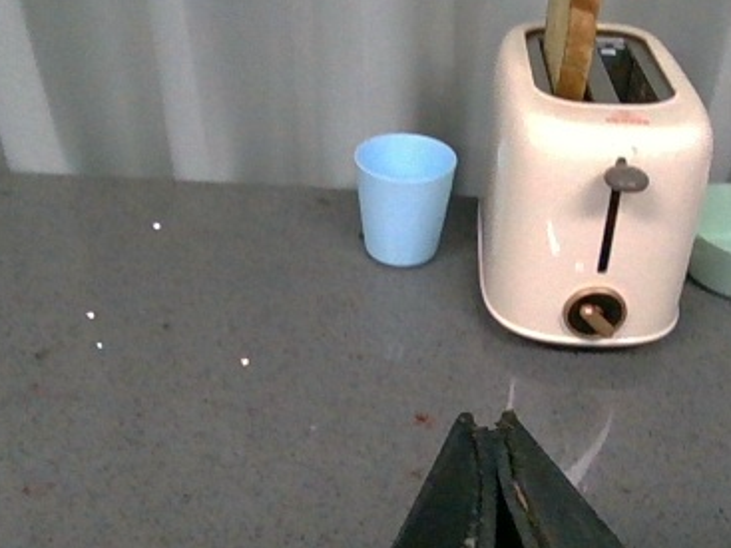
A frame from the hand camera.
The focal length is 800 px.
**what is distance of the spot at (x=469, y=379) to the camera
I need it in centimeters.**
Estimated at 51.3 cm.

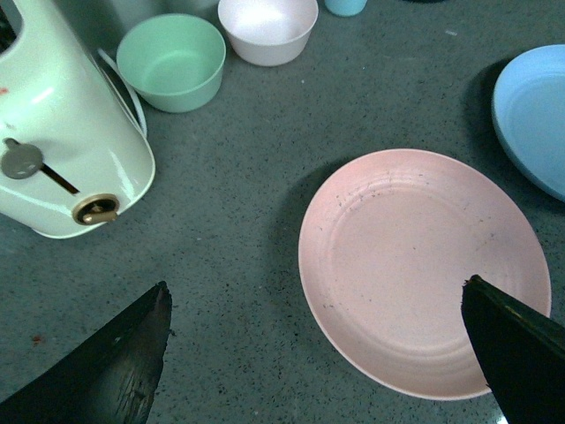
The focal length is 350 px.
**what is distance of the spot at (x=221, y=198) to the camera
I need it in centimeters.**
Estimated at 36.2 cm.

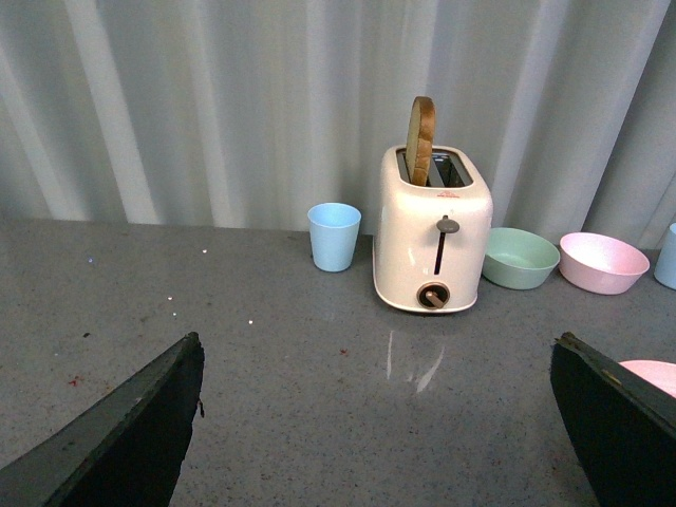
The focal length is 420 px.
**what is distance of the spot at (x=365, y=31) to the camera
I need it in centimeters.**
Estimated at 59.1 cm.

